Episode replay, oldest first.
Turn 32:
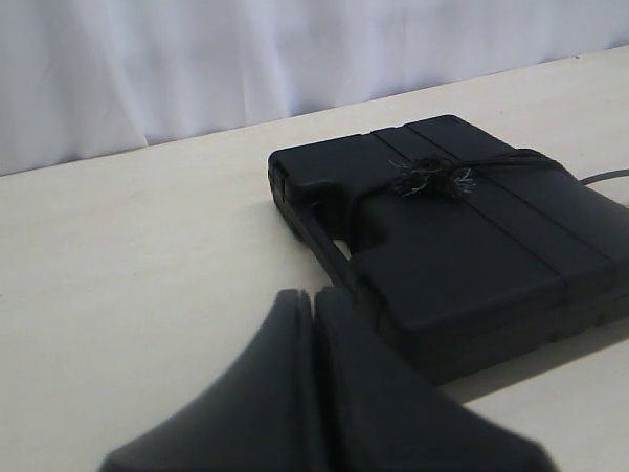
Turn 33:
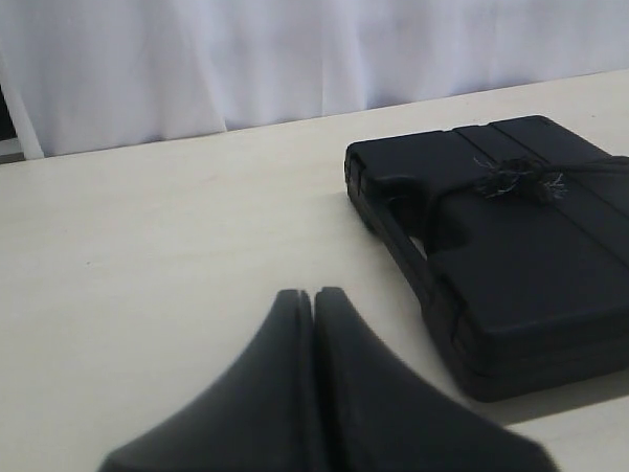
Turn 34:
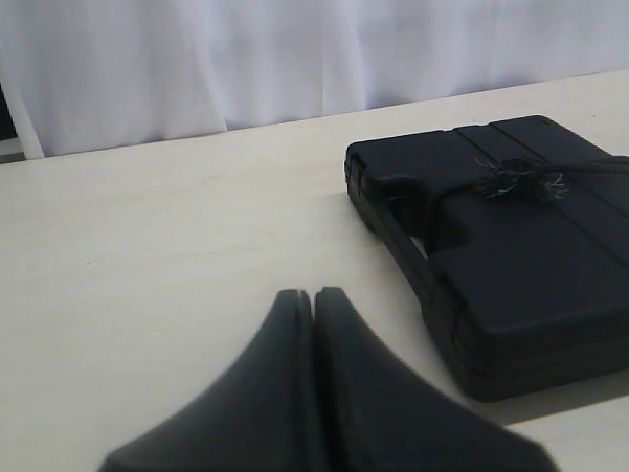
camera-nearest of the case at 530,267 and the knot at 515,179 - the case
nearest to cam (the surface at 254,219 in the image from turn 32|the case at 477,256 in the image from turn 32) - the case at 477,256 in the image from turn 32
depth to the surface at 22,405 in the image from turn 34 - 33 centimetres
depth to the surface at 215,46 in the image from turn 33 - 60 centimetres
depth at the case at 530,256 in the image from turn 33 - 33 centimetres
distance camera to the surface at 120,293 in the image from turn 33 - 42 centimetres
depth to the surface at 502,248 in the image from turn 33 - 34 centimetres
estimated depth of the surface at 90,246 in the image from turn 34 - 47 centimetres
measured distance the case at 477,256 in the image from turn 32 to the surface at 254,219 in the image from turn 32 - 23 centimetres
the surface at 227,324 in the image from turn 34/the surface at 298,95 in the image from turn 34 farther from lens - the surface at 298,95 in the image from turn 34
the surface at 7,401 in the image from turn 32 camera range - 34 centimetres
